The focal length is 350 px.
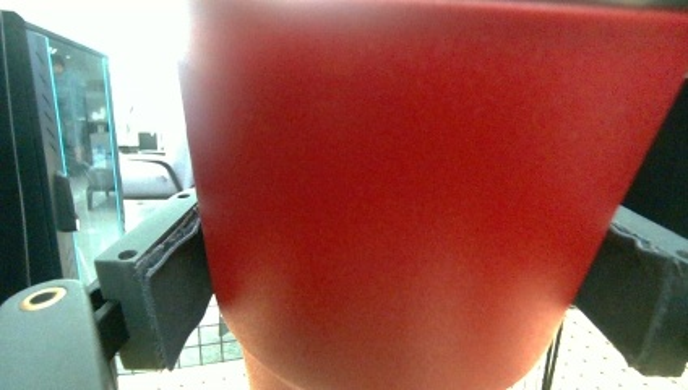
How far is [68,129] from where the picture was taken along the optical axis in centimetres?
117.6

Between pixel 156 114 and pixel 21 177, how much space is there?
2458mm

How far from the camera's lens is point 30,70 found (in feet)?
3.049

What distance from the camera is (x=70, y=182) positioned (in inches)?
46.97

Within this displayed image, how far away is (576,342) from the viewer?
420 mm

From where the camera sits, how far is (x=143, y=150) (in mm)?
3216

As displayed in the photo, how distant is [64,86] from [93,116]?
19.8 centimetres

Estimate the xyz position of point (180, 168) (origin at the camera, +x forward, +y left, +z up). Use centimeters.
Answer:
(301.2, 140.1, 23.3)

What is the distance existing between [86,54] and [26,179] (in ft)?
1.900

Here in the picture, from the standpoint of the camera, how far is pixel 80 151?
49.32 inches

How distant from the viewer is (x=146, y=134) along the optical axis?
3.225 m

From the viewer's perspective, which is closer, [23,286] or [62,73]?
[23,286]

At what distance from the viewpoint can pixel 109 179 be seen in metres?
1.480

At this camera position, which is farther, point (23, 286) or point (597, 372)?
point (23, 286)

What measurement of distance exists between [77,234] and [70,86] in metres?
0.510

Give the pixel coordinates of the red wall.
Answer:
(406, 203)

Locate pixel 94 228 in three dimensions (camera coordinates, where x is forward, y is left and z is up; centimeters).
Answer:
(136.5, 97.4, -12.8)

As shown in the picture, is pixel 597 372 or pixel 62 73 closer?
pixel 597 372
